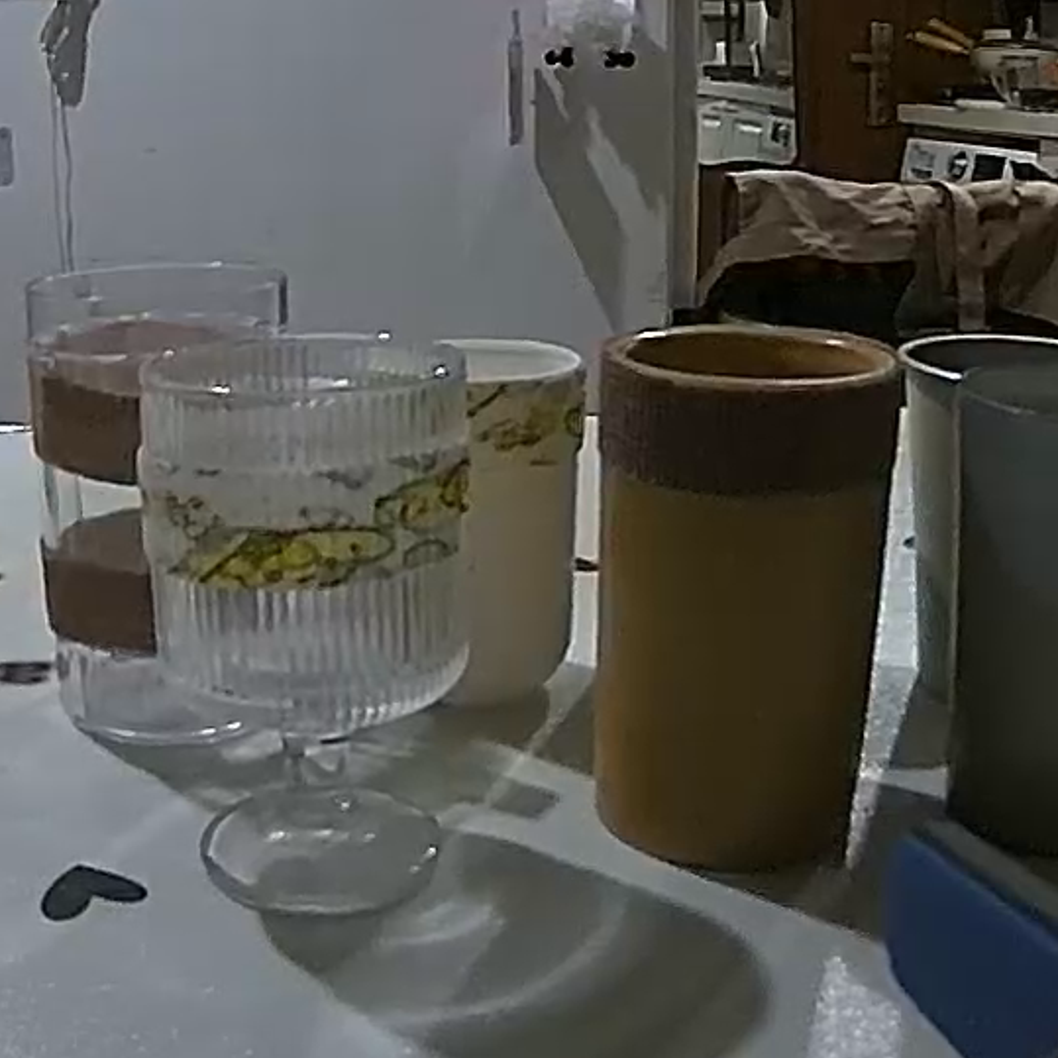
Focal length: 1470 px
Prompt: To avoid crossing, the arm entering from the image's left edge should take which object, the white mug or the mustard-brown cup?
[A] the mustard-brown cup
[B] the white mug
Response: [B]

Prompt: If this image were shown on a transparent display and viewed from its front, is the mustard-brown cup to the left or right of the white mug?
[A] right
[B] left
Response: [A]

